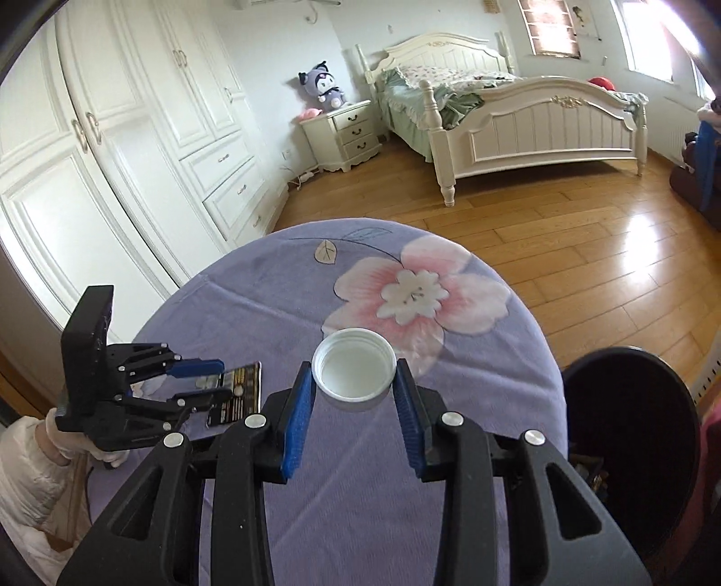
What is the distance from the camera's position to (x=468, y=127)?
1.115m

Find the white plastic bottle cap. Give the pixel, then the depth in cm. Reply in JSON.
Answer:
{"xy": [353, 370], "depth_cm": 12.5}

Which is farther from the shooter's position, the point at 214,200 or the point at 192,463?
the point at 214,200

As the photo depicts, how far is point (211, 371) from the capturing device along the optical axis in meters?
0.247

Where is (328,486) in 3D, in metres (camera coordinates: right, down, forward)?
(-0.017, 0.123, 0.154)

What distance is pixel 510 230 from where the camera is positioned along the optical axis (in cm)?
109.5

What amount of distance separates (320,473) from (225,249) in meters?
1.252

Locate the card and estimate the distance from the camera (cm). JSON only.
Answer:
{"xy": [238, 391], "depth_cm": 23.2}

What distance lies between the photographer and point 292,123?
2.221m

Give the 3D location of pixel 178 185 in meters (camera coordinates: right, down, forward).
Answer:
(-0.722, -0.475, 0.909)

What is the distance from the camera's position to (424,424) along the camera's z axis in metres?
0.078

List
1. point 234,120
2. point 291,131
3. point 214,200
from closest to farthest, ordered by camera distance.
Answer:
point 214,200
point 234,120
point 291,131

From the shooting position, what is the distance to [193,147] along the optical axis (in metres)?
1.021

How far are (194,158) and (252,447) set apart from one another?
1402 millimetres

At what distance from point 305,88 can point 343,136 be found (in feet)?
2.249

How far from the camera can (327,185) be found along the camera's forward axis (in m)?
2.238

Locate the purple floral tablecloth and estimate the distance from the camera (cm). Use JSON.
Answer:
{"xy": [279, 288], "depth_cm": 32.7}

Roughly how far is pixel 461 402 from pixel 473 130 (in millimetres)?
1445

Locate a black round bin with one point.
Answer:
[631,432]

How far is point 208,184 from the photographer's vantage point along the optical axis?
1.128 meters

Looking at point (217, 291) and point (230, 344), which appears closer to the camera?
point (230, 344)
